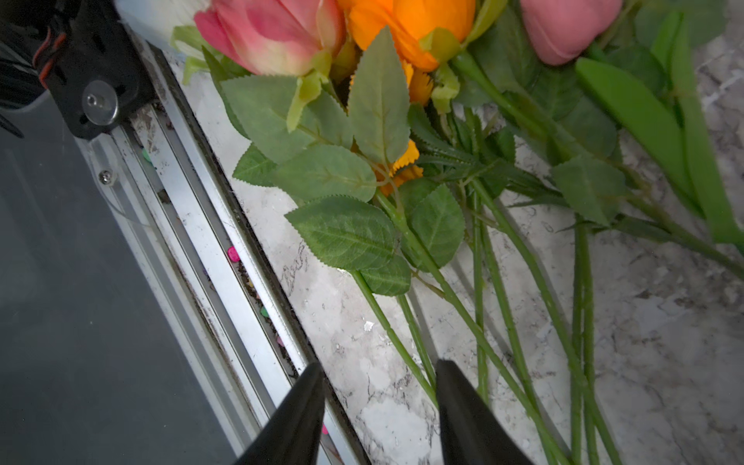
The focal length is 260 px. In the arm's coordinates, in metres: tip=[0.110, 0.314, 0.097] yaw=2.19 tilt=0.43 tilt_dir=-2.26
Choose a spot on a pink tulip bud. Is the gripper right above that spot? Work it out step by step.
Pink tulip bud: at (272, 34)
Spot straight below the gripper: (391, 299)
Gap right in the image ≈ -0.044 m
Gap up in the image ≈ 0.124 m
Image right, in the arm's axes = (cos(yaw), sin(yaw)) = (cos(2.19), sin(2.19)) = (-0.580, 0.814)
Image up, in the arm's axes = (-sin(yaw), cos(yaw)) = (-0.814, -0.580)
Move = gap right × image right + gap up × image up = -0.044 × (-0.580, 0.814) + 0.124 × (-0.814, -0.580) = (-0.075, -0.108) m
Target = tip + move = (0.110, 0.314) + (-0.075, -0.108) = (0.035, 0.206) m
Length of the move = √((-0.075)² + (-0.108)²) = 0.131 m
Lined up (within 0.02 m)? 0.131 ≥ 0.02, so no
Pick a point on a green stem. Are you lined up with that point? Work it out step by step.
Green stem: at (362, 285)
Spot straight below the gripper: (391, 299)
Gap right in the image ≈ -0.016 m
Gap up in the image ≈ 0.016 m
Image right, in the arm's axes = (cos(yaw), sin(yaw)) = (cos(2.19), sin(2.19)) = (-0.580, 0.814)
Image up, in the arm's axes = (-sin(yaw), cos(yaw)) = (-0.814, -0.580)
Move = gap right × image right + gap up × image up = -0.016 × (-0.580, 0.814) + 0.016 × (-0.814, -0.580) = (-0.004, -0.022) m
Target = tip + move = (0.110, 0.314) + (-0.004, -0.022) = (0.106, 0.292) m
Length of the move = √((-0.004)² + (-0.022)²) = 0.022 m
Lined up (within 0.02 m)? 0.022 ≥ 0.02, so no
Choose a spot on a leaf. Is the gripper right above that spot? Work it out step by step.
Leaf: at (347, 231)
Spot straight below the gripper: (391, 299)
Gap right in the image ≈ -0.022 m
Gap up in the image ≈ 0.048 m
Image right, in the arm's axes = (cos(yaw), sin(yaw)) = (cos(2.19), sin(2.19)) = (-0.580, 0.814)
Image up, in the arm's axes = (-sin(yaw), cos(yaw)) = (-0.814, -0.580)
Move = gap right × image right + gap up × image up = -0.022 × (-0.580, 0.814) + 0.048 × (-0.814, -0.580) = (-0.026, -0.046) m
Target = tip + move = (0.110, 0.314) + (-0.026, -0.046) = (0.084, 0.268) m
Length of the move = √((-0.026)² + (-0.046)²) = 0.053 m
Lined up (within 0.02 m)? 0.053 ≥ 0.02, so no
